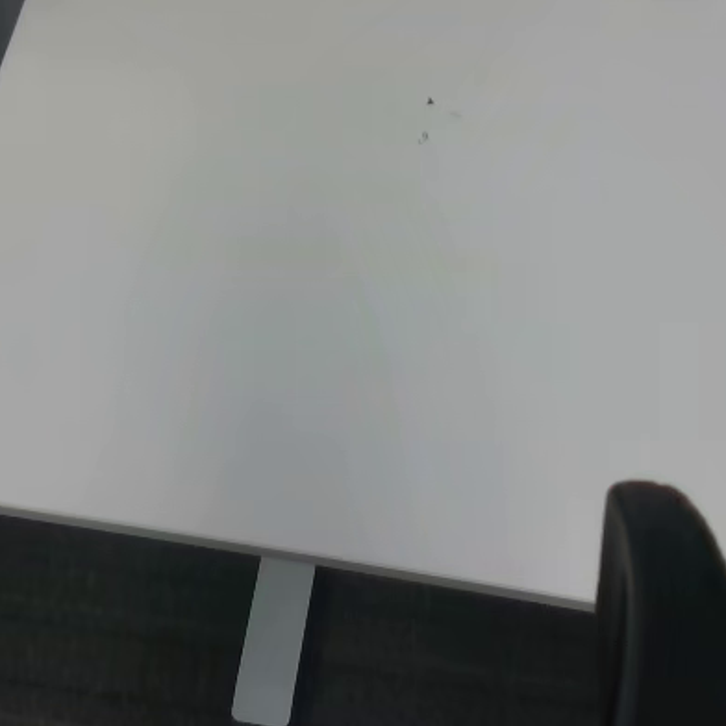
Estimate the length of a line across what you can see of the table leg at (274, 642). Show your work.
Actual size ~ 6.6 cm
Endpoints: (246, 638), (300, 647)
Size in the image = sqrt((300 - 246)**2 + (647 - 638)**2) = 55 px
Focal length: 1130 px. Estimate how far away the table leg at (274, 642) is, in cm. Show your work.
Depth = focal length * actual size / size in the image = 1130 * 6.6 / 55 = 135.6 cm
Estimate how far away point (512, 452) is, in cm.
49.3
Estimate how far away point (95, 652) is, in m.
1.38
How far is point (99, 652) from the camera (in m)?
1.38
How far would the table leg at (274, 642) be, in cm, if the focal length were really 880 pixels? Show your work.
Depth = focal length * actual size / size in the image = 880 * 6.6 / 55 = 105.6 cm
